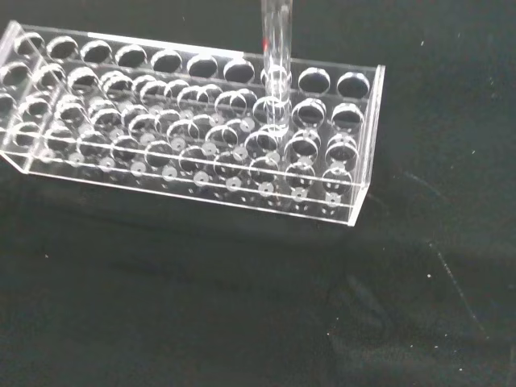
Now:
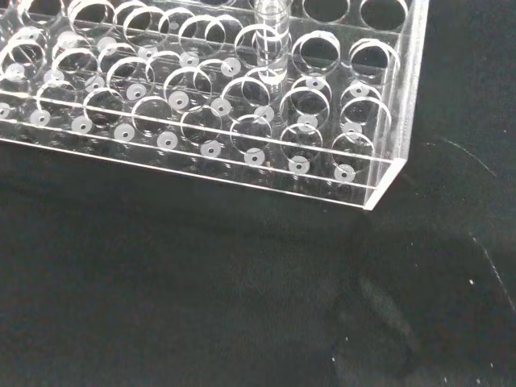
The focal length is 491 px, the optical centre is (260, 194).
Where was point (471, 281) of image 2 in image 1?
[428, 275]
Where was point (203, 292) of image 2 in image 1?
[231, 286]
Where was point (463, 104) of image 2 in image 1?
[420, 148]
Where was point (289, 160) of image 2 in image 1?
[292, 189]
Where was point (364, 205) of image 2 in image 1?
[347, 222]
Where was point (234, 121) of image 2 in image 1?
[253, 160]
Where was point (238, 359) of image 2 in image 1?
[257, 335]
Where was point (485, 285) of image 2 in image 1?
[439, 278]
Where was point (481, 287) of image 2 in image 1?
[436, 279]
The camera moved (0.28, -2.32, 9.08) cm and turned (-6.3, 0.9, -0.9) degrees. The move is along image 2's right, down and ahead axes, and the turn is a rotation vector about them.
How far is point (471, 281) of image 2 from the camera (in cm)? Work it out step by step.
In image 1: (428, 275)
Lens distortion: small
With the camera's turn undone = (428, 275) rotated by (6.3, -0.9, 0.9) degrees = (417, 223)
Disparity in y = 223 − 281 = -58 px
Pixels from centre = 223 − 194 = 29 px
Depth = (focal length × move down − pixels from centre × move ahead) ÷ disparity = (491 × (-2.32) − 29 × 9.08) ÷ (-58) = (-1139.12 − 263.32) ÷ (-58) = -1402.44 ÷ (-58) = 24.2 cm
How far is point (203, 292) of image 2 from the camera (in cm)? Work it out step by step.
In image 1: (231, 286)
Lens distortion: small
With the camera's turn undone = (231, 286) rotated by (6.3, -0.9, 0.9) degrees = (223, 231)
Disparity in y = 231 − 292 = -61 px
Pixels from centre = 231 − 194 = 37 px
Depth = (focal length × move down − pixels from centre × move ahead) ÷ disparity = (491 × (-2.32) − 37 × 9.08) ÷ (-61) = (-1139.12 − 335.96) ÷ (-61) = -1475.08 ÷ (-61) = 24.2 cm
